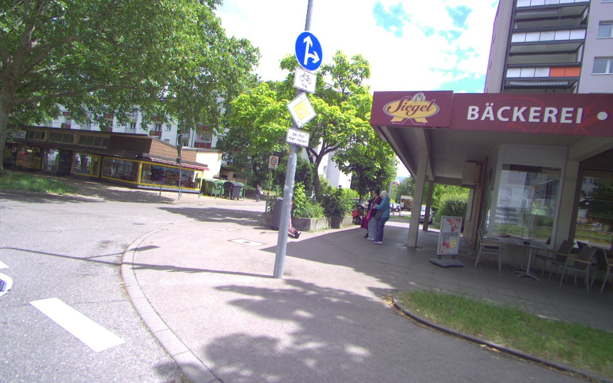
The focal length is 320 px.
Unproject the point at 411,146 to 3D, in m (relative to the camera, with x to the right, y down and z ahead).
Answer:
(3.58, -1.78, 10.92)

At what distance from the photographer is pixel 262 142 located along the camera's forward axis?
1352 centimetres

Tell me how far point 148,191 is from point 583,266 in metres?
23.8

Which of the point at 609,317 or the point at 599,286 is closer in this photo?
the point at 609,317

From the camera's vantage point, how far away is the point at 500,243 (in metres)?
7.94

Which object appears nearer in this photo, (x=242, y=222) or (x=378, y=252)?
(x=378, y=252)

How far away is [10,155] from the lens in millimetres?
30842

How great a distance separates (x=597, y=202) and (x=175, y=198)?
2176 cm

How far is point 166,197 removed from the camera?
2057 cm

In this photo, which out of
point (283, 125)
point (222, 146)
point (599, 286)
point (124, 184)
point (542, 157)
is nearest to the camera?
point (599, 286)

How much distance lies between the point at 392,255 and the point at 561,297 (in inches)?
136

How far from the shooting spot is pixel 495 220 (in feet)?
28.7

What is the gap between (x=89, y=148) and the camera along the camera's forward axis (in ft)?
81.6

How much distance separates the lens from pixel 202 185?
2733 centimetres

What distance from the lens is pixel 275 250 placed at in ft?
24.7

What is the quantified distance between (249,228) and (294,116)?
642 cm

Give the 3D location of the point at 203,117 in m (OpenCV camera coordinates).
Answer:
(-6.75, -5.17, 20.40)

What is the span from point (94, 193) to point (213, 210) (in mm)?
7001

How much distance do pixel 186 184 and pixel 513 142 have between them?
24296mm

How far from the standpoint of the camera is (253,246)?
7705 millimetres

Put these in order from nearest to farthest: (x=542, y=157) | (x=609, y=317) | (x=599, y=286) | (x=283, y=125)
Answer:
(x=609, y=317) → (x=599, y=286) → (x=542, y=157) → (x=283, y=125)

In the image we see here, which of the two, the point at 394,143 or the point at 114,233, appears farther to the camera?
the point at 394,143

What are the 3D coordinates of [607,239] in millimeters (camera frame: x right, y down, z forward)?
(11267, 1430, 11836)
